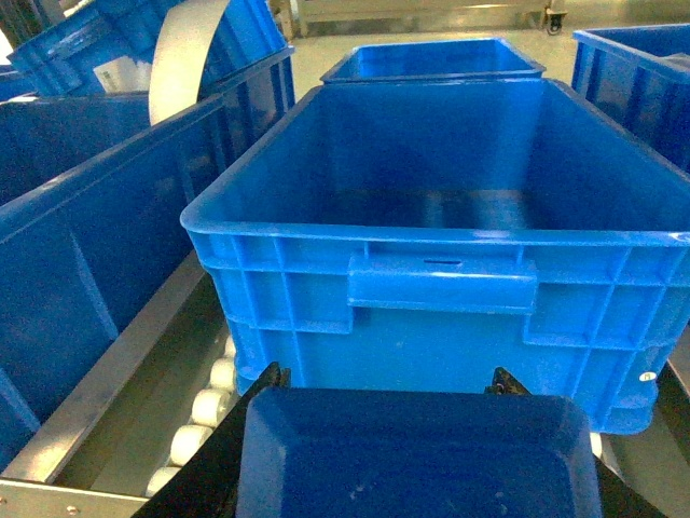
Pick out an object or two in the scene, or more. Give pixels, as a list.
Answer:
- empty blue crate (442, 232)

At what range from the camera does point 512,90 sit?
0.565 meters

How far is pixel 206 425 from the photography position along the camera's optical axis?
1.152ft

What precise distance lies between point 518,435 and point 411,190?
1.998 ft

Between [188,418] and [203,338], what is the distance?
0.295ft

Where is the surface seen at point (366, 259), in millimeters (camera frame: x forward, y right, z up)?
(241, 6, 6)

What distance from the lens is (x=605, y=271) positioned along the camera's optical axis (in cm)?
22.9

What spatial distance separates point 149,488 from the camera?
299 mm

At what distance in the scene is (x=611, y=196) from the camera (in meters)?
0.365

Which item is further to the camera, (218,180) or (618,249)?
(218,180)

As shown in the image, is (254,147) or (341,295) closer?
(341,295)

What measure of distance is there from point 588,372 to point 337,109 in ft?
1.549

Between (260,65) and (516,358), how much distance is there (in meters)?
0.707

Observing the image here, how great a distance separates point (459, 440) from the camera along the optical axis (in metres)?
0.061

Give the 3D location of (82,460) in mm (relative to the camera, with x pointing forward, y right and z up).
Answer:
(306, -192, -133)

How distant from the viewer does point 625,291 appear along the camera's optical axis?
23.6 centimetres

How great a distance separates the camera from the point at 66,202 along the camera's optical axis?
332 mm
